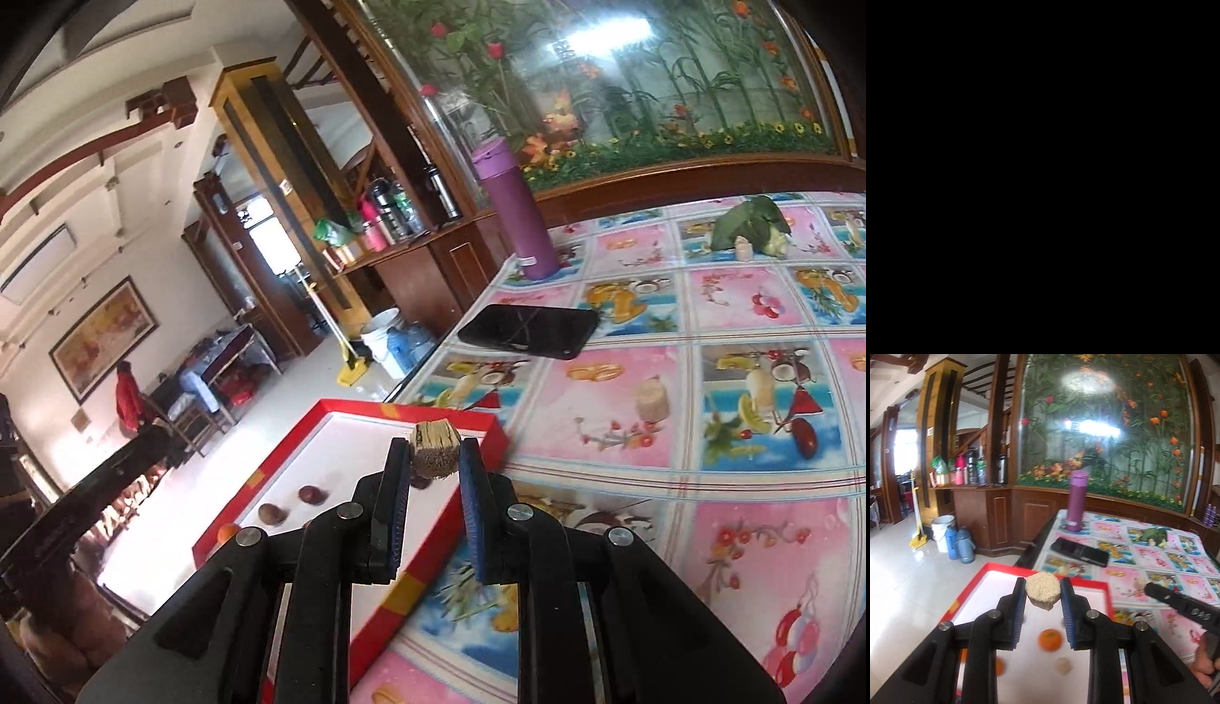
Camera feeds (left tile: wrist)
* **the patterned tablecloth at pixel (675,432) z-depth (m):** 0.182
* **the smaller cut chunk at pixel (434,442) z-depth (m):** 0.118
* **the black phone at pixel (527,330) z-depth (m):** 0.362
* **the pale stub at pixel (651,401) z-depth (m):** 0.190
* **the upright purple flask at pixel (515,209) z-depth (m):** 0.437
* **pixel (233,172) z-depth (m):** 3.012
